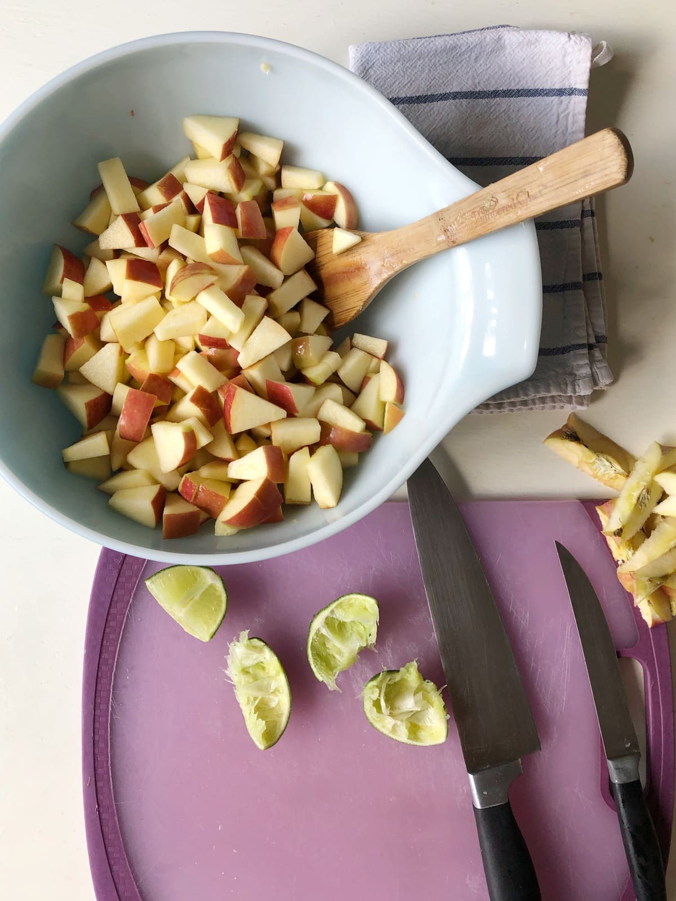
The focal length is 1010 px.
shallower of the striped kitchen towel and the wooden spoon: the wooden spoon
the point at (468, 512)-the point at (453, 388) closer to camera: the point at (453, 388)
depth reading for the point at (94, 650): 566 millimetres
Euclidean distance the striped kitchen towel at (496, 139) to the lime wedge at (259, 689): 324 millimetres
